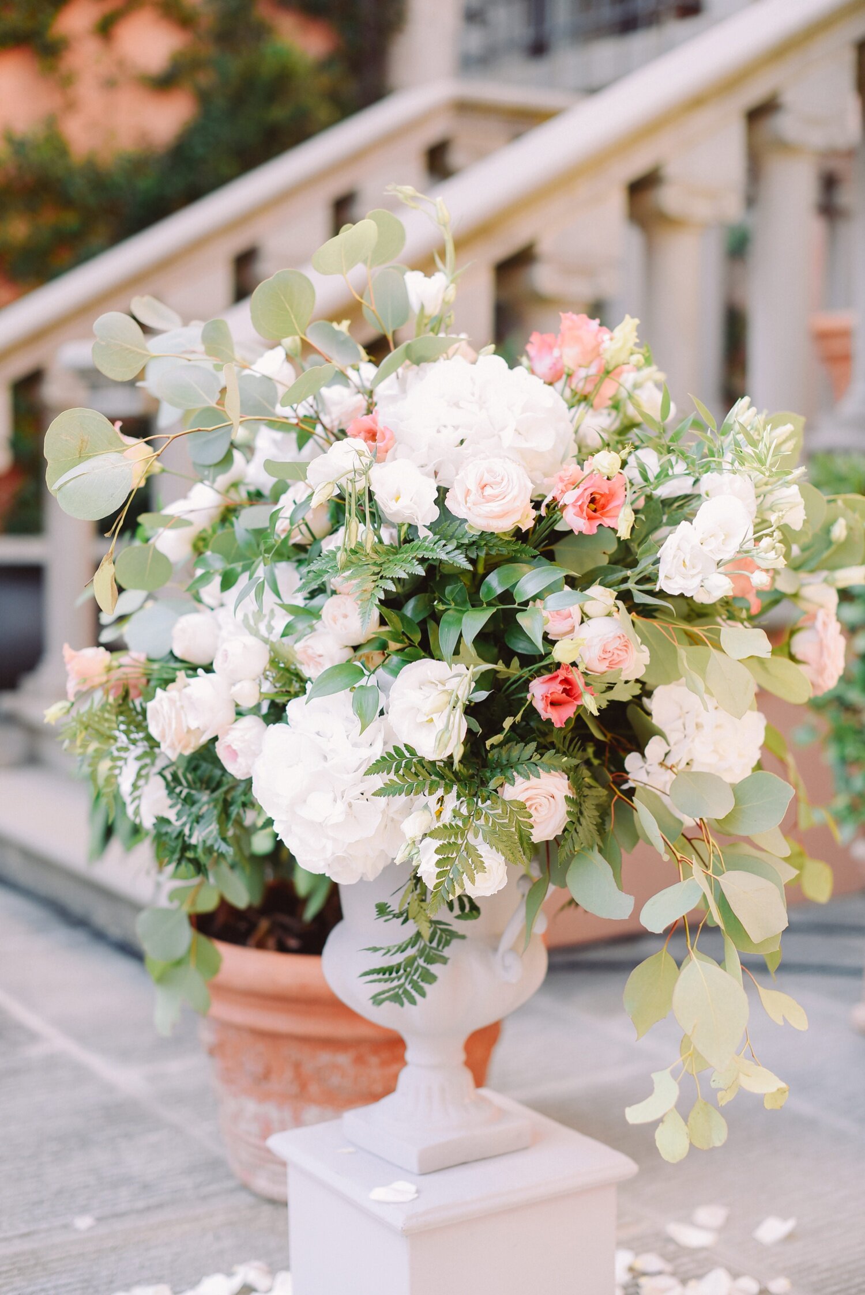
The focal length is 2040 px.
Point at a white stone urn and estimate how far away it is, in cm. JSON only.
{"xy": [439, 1023], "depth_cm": 203.8}
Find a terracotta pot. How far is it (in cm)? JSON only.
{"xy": [296, 1054], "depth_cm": 243.4}
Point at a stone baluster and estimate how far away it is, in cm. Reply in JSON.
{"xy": [690, 257], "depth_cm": 335.5}
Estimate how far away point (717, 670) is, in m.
1.87
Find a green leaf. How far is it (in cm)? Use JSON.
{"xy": [711, 1010], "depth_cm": 179.4}
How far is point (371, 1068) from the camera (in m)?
2.43
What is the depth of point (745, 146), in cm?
346.2
